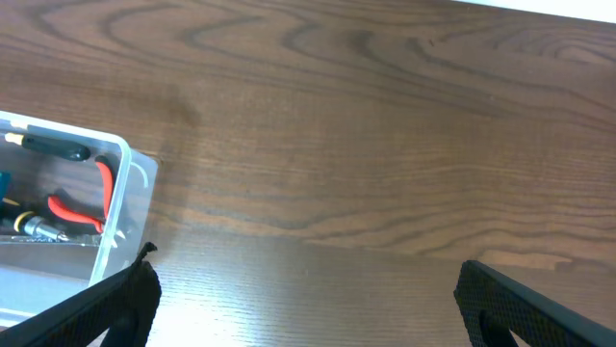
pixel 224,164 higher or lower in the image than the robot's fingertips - higher
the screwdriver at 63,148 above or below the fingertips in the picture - above
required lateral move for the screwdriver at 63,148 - left
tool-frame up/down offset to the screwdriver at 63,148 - down by 56 mm
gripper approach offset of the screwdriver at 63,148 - 270 mm
